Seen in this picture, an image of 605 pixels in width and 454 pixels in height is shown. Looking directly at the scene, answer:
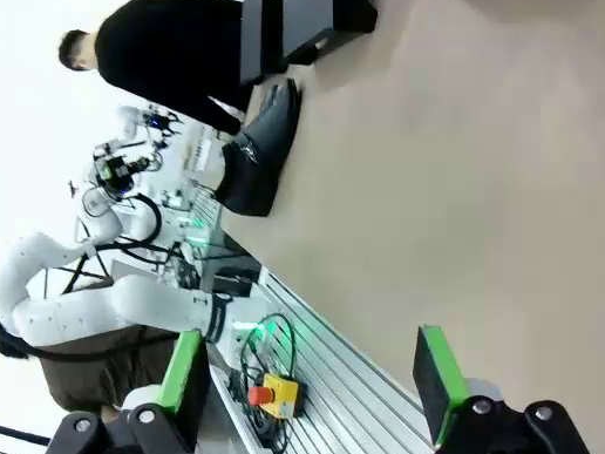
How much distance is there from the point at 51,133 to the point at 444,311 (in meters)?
5.370

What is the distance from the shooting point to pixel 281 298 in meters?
1.013

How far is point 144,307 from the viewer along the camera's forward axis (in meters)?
0.921

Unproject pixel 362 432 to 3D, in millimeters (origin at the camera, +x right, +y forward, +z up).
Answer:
(93, 597, -315)

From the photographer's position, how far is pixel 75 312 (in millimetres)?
875

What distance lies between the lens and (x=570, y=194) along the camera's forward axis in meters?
0.234

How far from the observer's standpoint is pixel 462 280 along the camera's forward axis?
31.3cm

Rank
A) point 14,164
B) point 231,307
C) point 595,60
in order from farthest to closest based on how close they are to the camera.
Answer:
point 14,164
point 231,307
point 595,60

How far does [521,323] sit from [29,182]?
552.5 cm

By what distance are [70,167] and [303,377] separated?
4854 mm

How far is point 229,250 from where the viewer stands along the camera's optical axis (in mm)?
2151

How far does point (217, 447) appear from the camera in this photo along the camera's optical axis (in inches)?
41.68

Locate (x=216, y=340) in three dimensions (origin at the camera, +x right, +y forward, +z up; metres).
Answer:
(-0.217, 1.032, -0.287)

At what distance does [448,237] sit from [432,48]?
0.689 ft

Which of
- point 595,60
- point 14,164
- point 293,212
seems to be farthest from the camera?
point 14,164

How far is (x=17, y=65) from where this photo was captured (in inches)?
163.62

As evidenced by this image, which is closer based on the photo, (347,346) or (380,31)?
(380,31)

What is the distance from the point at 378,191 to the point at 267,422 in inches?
25.32

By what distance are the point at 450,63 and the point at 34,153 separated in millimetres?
5371

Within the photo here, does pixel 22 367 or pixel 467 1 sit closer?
pixel 467 1

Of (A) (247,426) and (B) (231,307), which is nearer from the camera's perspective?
(A) (247,426)

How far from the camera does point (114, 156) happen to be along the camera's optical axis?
1.089m

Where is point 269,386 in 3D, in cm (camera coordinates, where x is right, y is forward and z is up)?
(-6.6, 80.4, -31.7)
